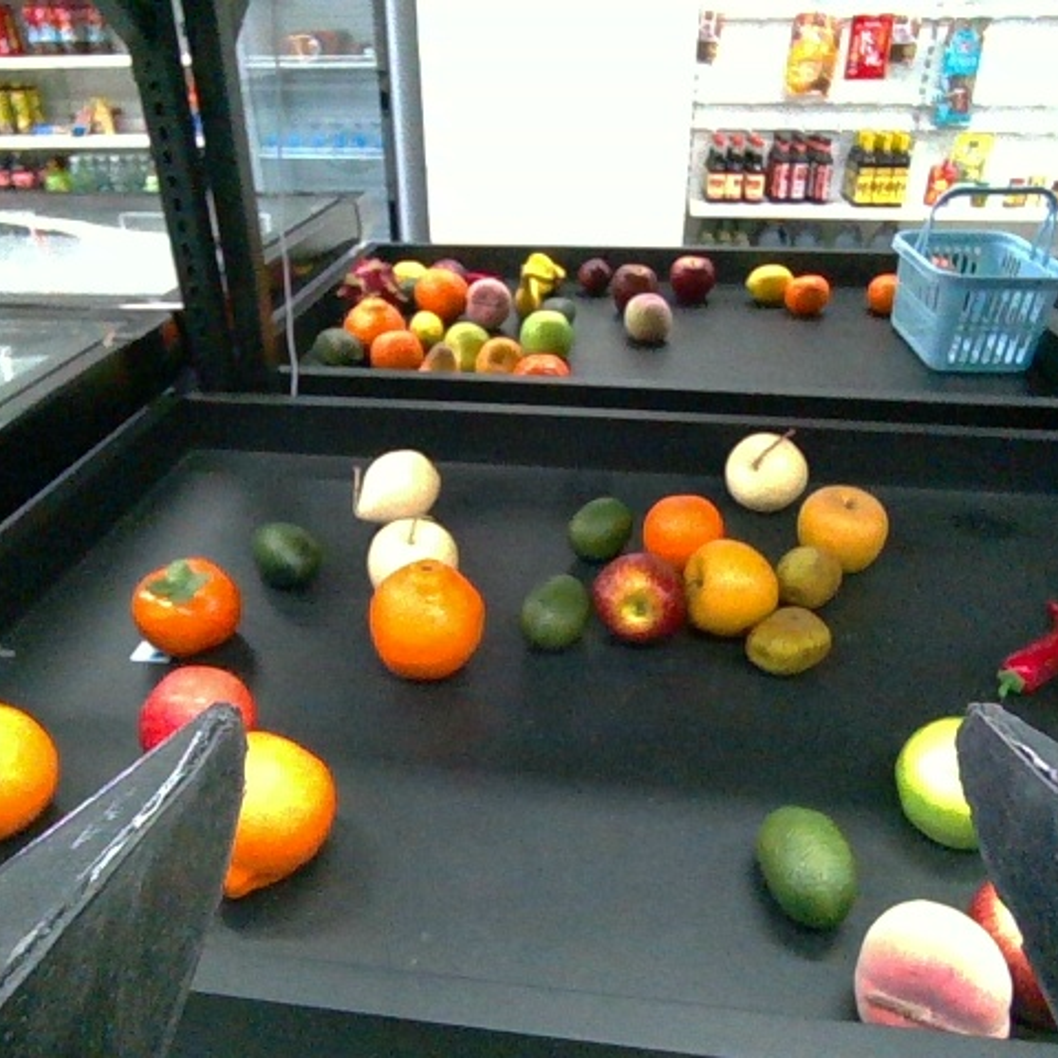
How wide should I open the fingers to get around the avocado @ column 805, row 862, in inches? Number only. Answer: 2.1
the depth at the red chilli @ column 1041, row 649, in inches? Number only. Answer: 28.3
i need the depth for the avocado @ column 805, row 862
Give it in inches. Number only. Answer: 20.5
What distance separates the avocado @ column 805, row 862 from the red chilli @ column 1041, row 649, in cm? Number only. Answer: 34.4
